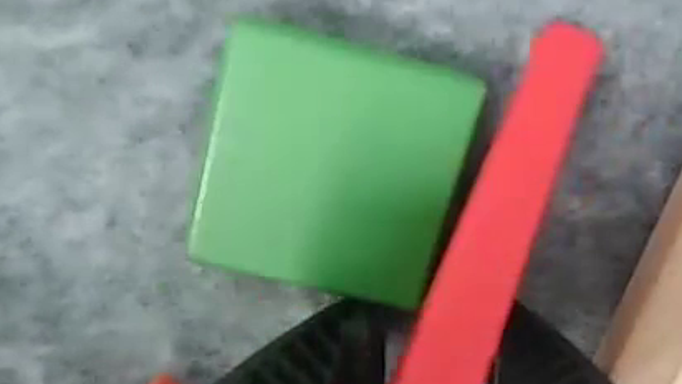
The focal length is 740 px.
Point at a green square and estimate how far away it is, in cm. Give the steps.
Position in the image: (341, 139)
Edges: (210, 136), (452, 191)
Apparent size = sqrt((452 - 210)^2 + (191 - 136)^2) = 248 px
Physical size ≈ 3.3 cm
Distance = focal length * physical size / apparent size = 740 * 3.3 / 248 = 9.8 cm
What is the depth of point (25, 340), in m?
0.12
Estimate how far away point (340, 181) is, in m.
0.10
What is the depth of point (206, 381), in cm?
12.1
